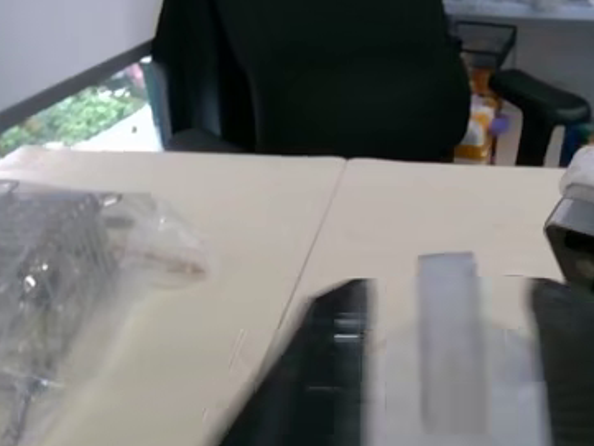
How far is the point at column 538, row 150 to the spot at column 448, row 339 in centimetres? Roughly is fine. Don't use digits.
one hundred seven centimetres

how far behind the spot at column 448, row 339, depth-wise, is the point at column 538, row 150 in centimetres? Roughly is fine. Don't use digits.
ninety-eight centimetres

How much deeper does the point at column 237, row 259 sit in the image than the point at column 463, row 389 in centimetres? Roughly is fine. Don't use digits.
forty-two centimetres

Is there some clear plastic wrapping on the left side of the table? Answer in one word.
Yes

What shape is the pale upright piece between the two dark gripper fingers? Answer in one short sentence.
It is a narrow, upright rectangle.

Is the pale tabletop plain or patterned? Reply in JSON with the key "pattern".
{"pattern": "plain"}

